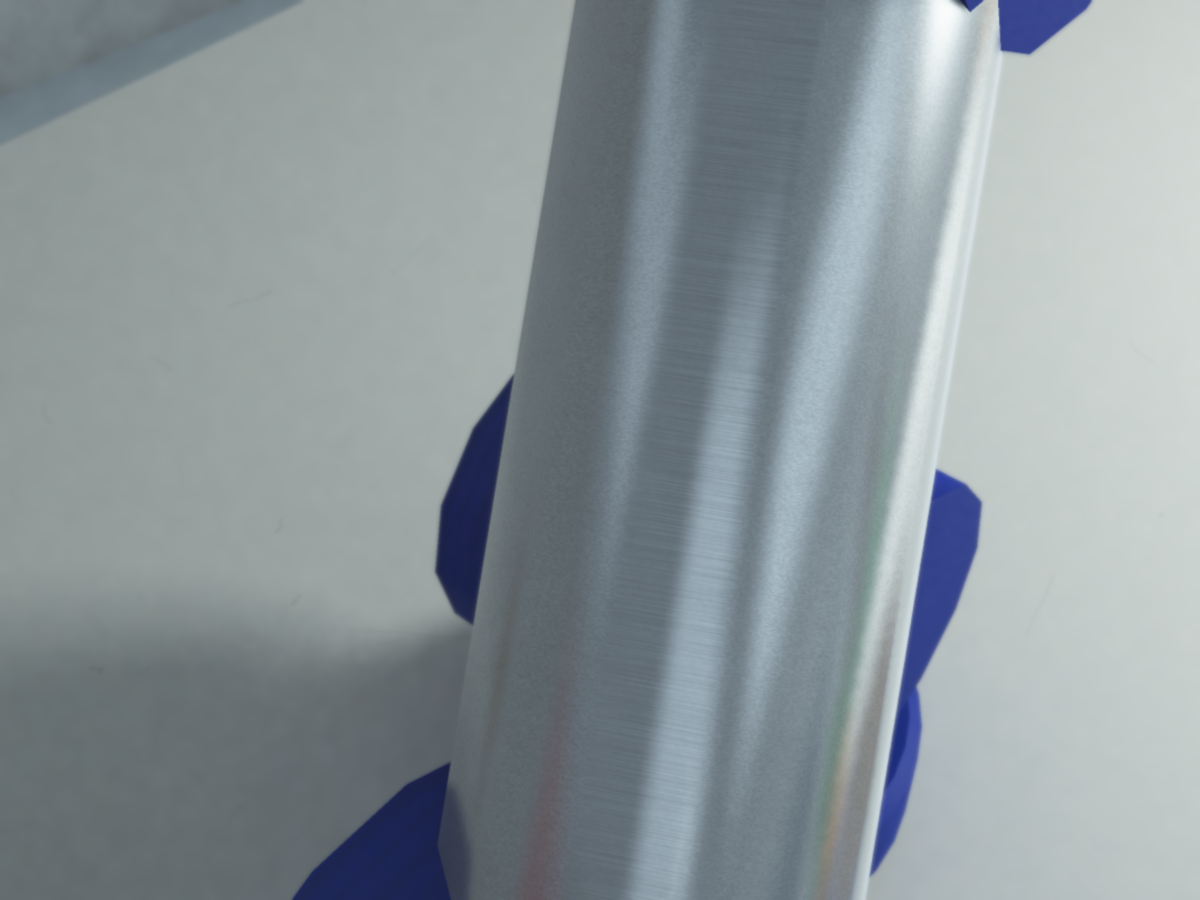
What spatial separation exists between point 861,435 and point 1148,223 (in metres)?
0.477

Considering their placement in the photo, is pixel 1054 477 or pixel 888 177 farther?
pixel 1054 477

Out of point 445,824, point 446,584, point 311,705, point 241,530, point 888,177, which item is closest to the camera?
point 888,177

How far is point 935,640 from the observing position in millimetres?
390

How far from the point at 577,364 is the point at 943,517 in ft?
0.488

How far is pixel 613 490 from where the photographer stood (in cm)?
21.8

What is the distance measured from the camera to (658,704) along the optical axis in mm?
214

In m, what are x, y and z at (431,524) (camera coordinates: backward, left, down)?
(-0.515, 0.060, 0.027)

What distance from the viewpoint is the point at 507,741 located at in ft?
0.736

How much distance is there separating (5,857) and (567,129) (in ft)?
1.002

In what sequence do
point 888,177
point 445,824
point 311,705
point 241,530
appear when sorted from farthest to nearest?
point 241,530 > point 311,705 > point 445,824 > point 888,177

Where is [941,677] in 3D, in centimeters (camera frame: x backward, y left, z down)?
(-46.2, -11.0, 7.3)

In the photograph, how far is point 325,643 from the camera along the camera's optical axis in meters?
0.477

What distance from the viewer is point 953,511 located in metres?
0.346

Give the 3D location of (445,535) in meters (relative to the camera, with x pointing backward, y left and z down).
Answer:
(-0.368, 0.040, 0.022)

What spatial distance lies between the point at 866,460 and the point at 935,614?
170 millimetres

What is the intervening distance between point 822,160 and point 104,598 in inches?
14.09

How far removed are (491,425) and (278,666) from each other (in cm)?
15.6

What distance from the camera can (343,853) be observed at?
23.9 centimetres

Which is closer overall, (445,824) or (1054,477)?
(445,824)

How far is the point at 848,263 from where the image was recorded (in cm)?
21.6

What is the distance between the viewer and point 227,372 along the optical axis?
0.577m

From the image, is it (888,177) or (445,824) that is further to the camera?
(445,824)
